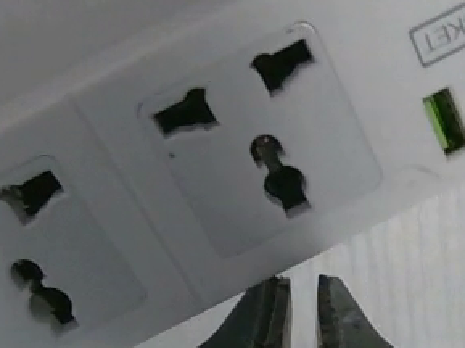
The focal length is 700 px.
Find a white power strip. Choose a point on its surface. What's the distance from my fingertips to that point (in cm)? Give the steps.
Where the fingertips would meet: at (303, 292), depth ≈ 14.9 cm
White power strip: at (444, 29), depth ≈ 12.1 cm
Ahead = object depth - fingertip depth = 12.1 - 14.9 = -2.8 cm
Right of the fingertips ≈ 2.5 cm
Down from the fingertips ≈ -4.9 cm
Straight-line distance = sqrt(ahead^2 + right^2 + down^2) = sqrt((-2.8)^2 + 2.5^2 + (-4.9)^2) = 6.2 cm
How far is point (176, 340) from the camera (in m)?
0.170
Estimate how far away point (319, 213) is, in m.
0.133
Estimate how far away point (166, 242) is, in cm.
13.0
